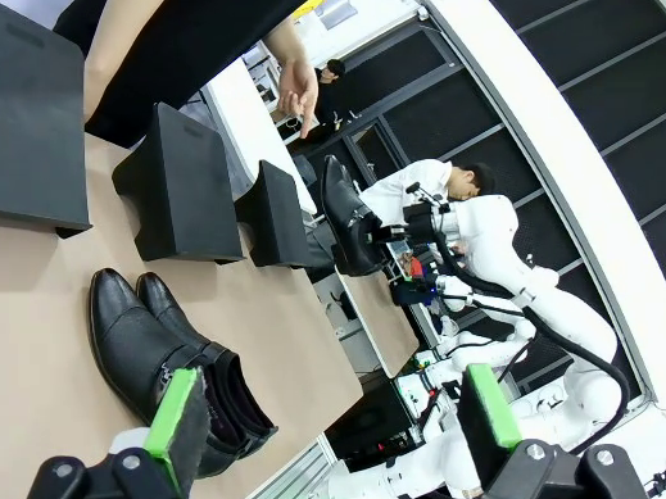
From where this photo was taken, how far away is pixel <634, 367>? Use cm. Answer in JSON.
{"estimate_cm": 377.1}
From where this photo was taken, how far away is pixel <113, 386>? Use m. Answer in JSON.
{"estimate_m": 0.470}
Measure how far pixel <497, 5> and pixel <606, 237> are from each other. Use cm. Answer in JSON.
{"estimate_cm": 277.8}
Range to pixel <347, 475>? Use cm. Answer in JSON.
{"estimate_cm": 106.6}
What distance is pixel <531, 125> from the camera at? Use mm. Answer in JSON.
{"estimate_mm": 4246}
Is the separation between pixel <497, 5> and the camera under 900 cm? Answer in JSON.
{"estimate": true}
